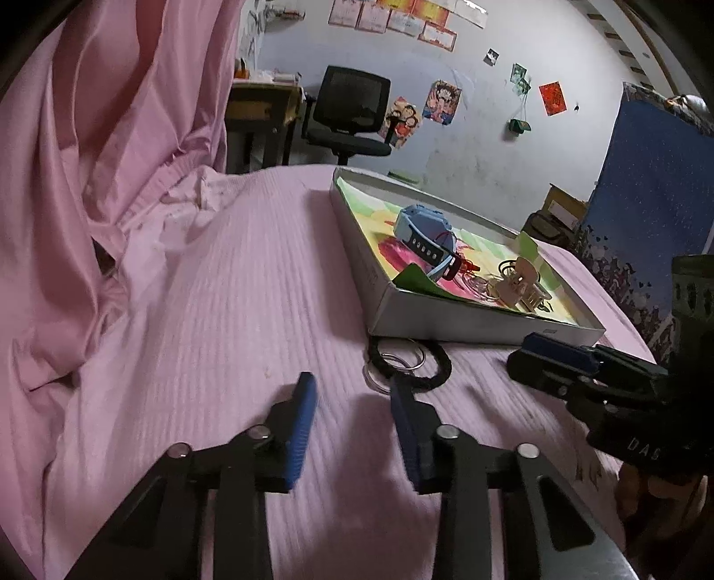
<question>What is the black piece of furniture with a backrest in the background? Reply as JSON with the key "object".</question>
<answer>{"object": "office chair"}</answer>
<question>What's the 3D distance the point located at (422, 234) to the shallow grey box located at (469, 319) (mm)? Reply in plain English.</question>
<answer>approx 94 millimetres</answer>
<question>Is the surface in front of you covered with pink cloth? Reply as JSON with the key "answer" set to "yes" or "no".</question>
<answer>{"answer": "yes"}</answer>
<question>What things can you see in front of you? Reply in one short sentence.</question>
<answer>I can see a grey tray of small items, a black ring-shaped band and thin metal-looking rings on pink cloth, with an office chair, a wooden desk and papers on the wall behind.</answer>
